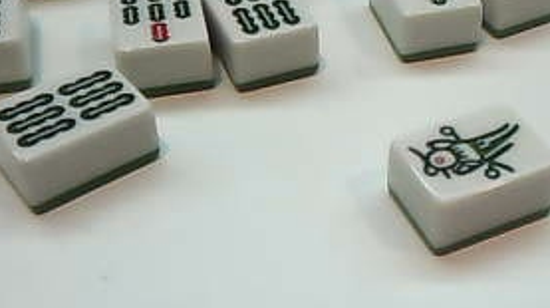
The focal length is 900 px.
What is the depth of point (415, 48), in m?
0.34
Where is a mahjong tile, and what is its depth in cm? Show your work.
Position in the image: (473, 175)
Opposite edges: (399, 204), (545, 147)
Apparent size = √((545 − 399)² + (204 − 147)²) = 157 px
Actual size ≈ 4.7 cm
Distance = focal length × actual size / apparent size = 900 × 4.7 / 157 = 26.9 cm
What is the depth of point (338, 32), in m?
0.36
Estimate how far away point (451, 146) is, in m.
0.27
